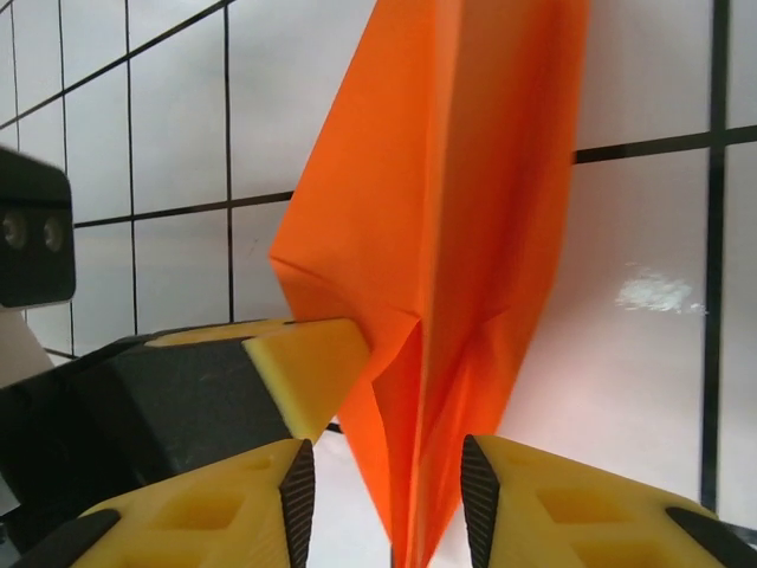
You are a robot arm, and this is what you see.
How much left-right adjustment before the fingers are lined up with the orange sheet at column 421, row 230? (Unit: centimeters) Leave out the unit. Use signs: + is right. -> +1.1
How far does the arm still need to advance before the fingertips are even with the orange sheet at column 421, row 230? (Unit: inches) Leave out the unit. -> 2.5
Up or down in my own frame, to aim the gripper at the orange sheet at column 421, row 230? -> up
